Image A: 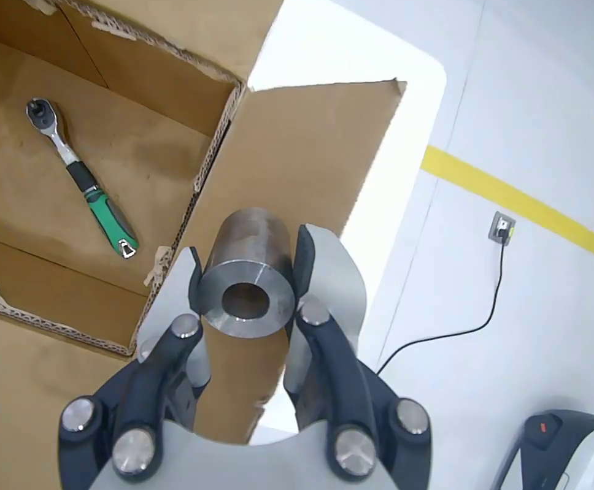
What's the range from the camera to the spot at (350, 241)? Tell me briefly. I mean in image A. Maybe 44.7 cm.
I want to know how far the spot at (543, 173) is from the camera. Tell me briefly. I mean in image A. It's about 143.6 cm away.
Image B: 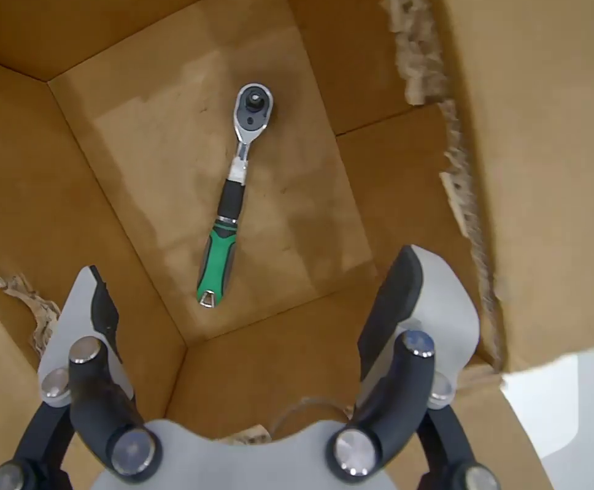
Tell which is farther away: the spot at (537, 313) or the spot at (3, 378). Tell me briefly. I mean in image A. The more distant is the spot at (537, 313).
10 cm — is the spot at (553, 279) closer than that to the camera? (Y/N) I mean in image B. N
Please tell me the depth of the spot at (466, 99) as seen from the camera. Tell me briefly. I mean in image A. Roughly 124.8 cm.
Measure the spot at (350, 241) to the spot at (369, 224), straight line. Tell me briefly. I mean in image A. Best guess: 4.0 cm.
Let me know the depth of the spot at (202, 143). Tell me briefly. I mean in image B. The depth is 26.5 cm.
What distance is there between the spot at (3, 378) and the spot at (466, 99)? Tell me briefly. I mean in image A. The distance is about 154.8 cm.
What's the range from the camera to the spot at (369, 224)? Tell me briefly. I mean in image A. The camera is 45.4 cm from the spot at (369, 224).
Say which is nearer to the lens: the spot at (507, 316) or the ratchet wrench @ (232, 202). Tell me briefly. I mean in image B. Going with the spot at (507, 316).
